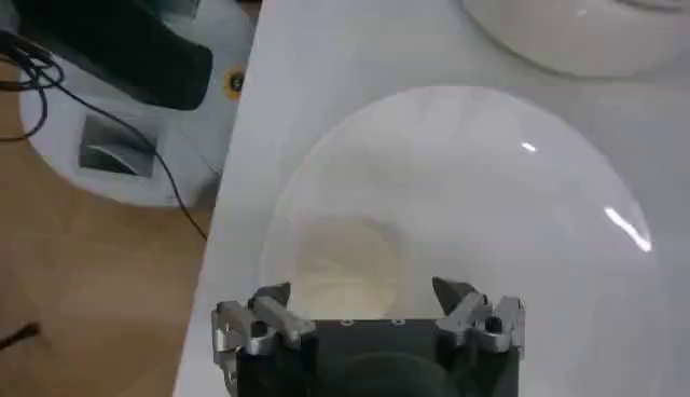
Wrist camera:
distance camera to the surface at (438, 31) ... 12.9 inches
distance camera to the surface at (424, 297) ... 10.9 inches
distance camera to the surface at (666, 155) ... 12.5 inches
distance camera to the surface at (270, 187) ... 11.4 inches
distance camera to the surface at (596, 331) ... 10.8 inches
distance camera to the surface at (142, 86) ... 28.8 inches
